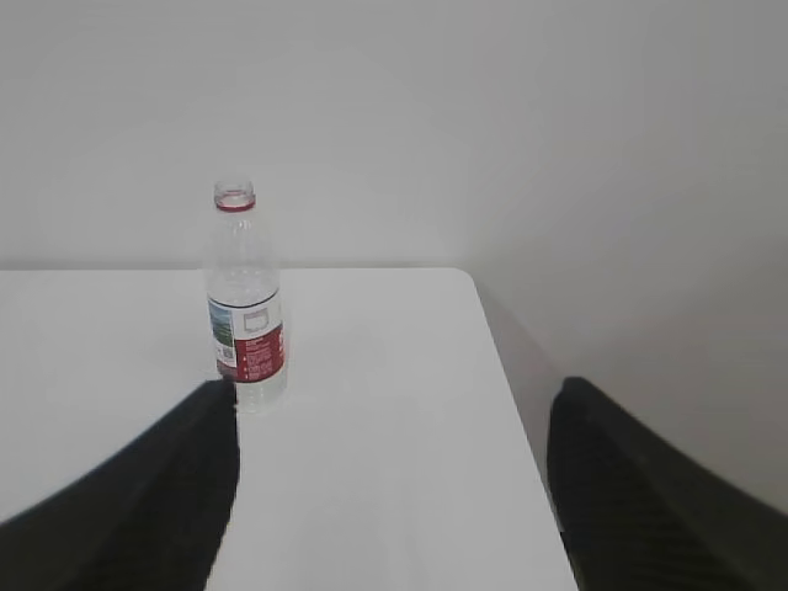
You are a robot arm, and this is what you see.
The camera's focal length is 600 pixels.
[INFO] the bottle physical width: 6 cm
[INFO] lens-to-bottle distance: 49 cm
